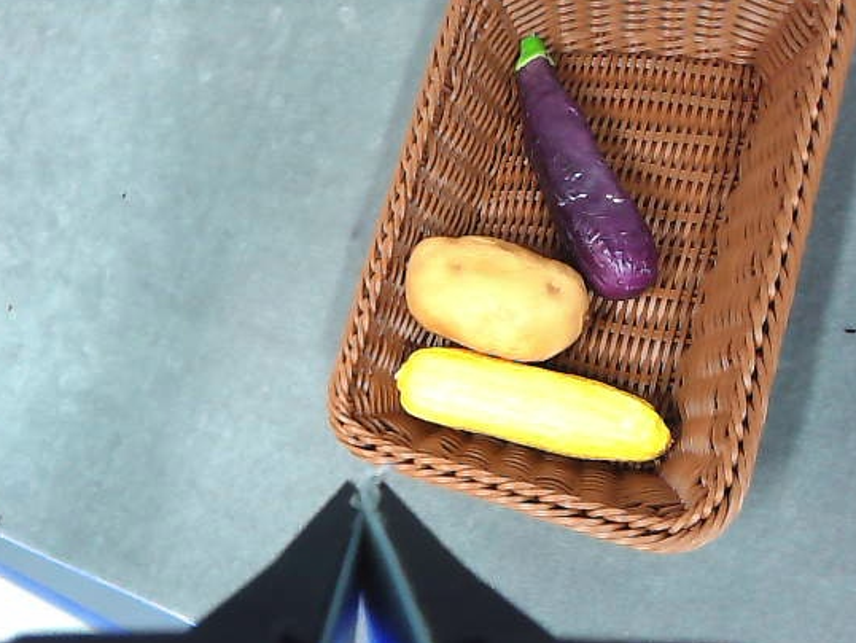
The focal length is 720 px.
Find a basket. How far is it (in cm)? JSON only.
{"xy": [743, 280], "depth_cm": 32.4}
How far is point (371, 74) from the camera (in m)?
0.47
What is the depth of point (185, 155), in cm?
51.1
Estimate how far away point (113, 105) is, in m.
0.55
